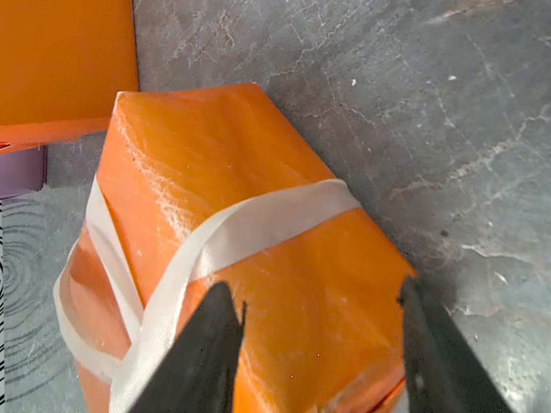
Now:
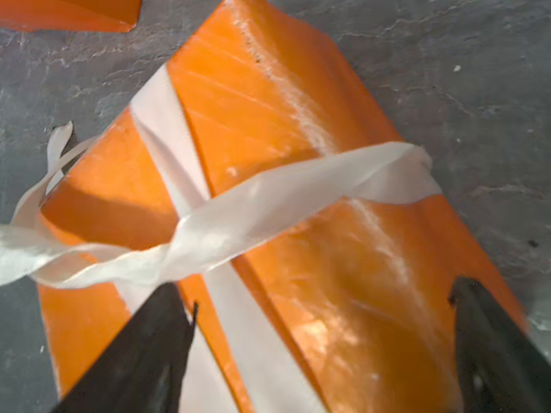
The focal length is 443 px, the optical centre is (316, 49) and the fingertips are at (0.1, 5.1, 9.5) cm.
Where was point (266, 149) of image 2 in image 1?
[150, 232]
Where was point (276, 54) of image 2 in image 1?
[144, 149]
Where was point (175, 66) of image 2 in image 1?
[99, 174]
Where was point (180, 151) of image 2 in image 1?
[114, 242]
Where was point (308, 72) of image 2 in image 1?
[175, 153]
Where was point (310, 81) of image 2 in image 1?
[174, 162]
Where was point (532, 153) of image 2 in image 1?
[425, 146]
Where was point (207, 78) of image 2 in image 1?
[114, 179]
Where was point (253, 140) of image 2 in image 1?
[143, 226]
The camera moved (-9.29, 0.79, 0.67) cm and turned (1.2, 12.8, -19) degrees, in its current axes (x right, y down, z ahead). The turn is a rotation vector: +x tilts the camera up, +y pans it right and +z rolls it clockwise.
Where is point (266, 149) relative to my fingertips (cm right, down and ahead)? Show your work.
Same point in image 1: (150, 232)
Lens distortion: small
Without the rotation = (150, 232) rotated by (-1.2, -12.8, 19) degrees = (-39, 177)
Disparity in x = -39 - 266 = -305 px
Pixels from centre = -39 - 316 = -355 px
Depth = (focal length * move right - pixels from centre * move ahead) / disparity = (443 * (-9.29) - (-355) * 0.67) / (-305) = (-4115.47 - (-237.85)) / (-305) = -3877.62 / (-305) = 12.7 cm
Right of the camera ~ -1.4 cm
Down from the camera ~ 2.7 cm
From the fingertips = (right, down, depth) - fingertips = (-1.4, 2.7, 12.7) - (0.1, 5.1, 9.5) = (-1.5, -2.4, 3.2) cm
Would the fingertips close on that exact spot? no
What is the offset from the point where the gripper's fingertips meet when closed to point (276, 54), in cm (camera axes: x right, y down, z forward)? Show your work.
Same point in image 1: (144, 149)
Lens distortion: small
Without the rotation = (144, 149) rotated by (-1.2, -12.8, 19) degrees = (-12, 85)
Disparity in x = -12 - 276 = -288 px
Pixels from centre = -12 - 316 = -328 px
Depth = (focal length * move right - pixels from centre * move ahead) / disparity = (443 * (-9.29) - (-328) * 0.67) / (-288) = (-4115.47 - (-219.76)) / (-288) = -3895.71 / (-288) = 13.5 cm
Right of the camera = (x - centre x) * depth / focal length = (276 - 316) * 13.5 / 443 = -1.2 cm
Down from the camera = (y - centre y) * depth / focal length = (54 - 49) * 13.5 / 443 = 0.2 cm
From the fingertips = (right, down, depth) - fingertips = (-1.2, 0.2, 13.5) - (0.1, 5.1, 9.5) = (-1.3, -4.9, 4.0) cm
Would the fingertips close on that exact spot? no
